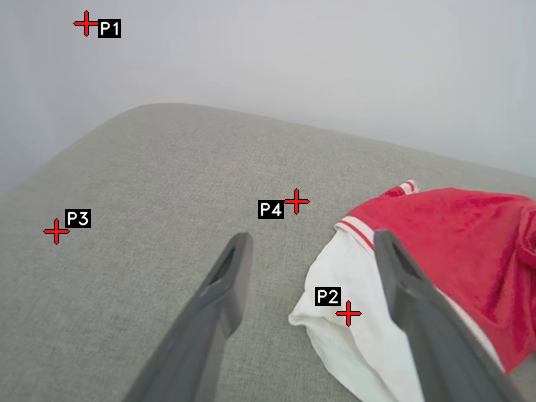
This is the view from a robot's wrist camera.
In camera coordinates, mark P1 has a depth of 23 inches.
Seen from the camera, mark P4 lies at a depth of 12 inches.
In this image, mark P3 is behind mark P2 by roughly 3 inches.
